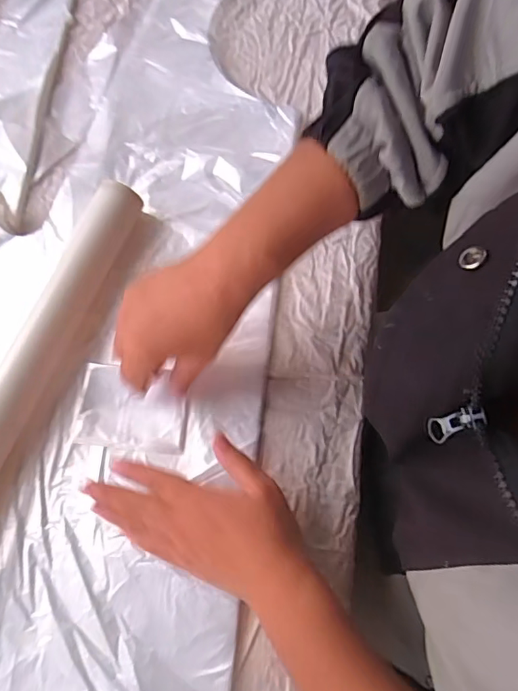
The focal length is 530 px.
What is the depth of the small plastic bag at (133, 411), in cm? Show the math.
Edge pixels: (80, 401), (187, 419)
Physical span ≈ 8.6 cm
Span in the image = √((187 - 80)² + (419 - 401)²) = 109 px
Distance from the camera = focal length · physical span / span in the image = 530 · 8.6 / 109 = 41.8 cm
